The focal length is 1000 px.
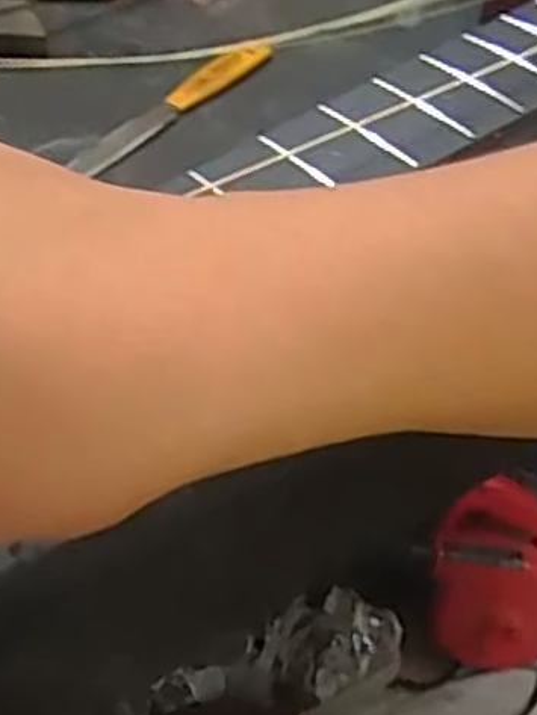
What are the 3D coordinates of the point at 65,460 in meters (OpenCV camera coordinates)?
(-0.042, 0.021, 0.202)

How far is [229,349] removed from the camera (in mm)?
204

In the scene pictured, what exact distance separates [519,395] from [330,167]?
0.369ft

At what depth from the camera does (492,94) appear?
0.357 m

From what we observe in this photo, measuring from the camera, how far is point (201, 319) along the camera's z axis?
0.668 ft

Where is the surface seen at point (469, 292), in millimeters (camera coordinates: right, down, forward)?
(44, -15, 225)

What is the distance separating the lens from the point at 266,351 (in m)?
0.206

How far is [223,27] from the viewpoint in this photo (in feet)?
1.911

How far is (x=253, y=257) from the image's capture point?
0.715 ft

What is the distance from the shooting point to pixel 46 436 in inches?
7.79

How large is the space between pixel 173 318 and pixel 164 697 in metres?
0.788

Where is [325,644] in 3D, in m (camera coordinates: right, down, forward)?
(0.055, 0.285, 1.007)

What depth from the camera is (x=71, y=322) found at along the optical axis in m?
0.194

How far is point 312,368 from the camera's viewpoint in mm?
212
